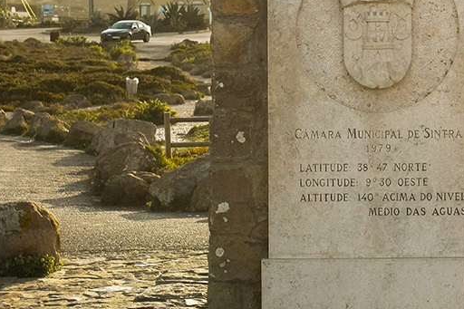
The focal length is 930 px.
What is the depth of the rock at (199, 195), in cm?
975.8
